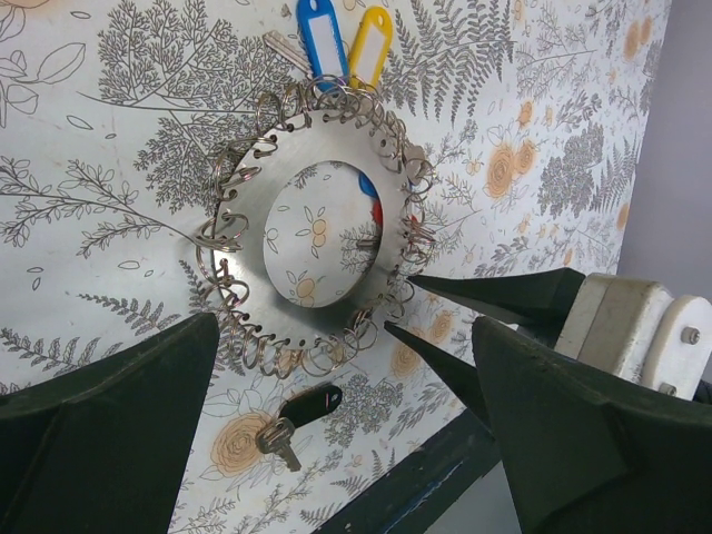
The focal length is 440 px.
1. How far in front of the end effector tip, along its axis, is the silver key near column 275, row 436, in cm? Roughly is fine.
1
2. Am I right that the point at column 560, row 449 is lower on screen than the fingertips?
yes
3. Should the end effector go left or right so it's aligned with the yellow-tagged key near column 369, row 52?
right
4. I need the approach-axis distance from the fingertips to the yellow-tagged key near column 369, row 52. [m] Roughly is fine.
0.17
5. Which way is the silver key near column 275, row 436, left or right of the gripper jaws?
left
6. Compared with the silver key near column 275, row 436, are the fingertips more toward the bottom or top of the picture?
top
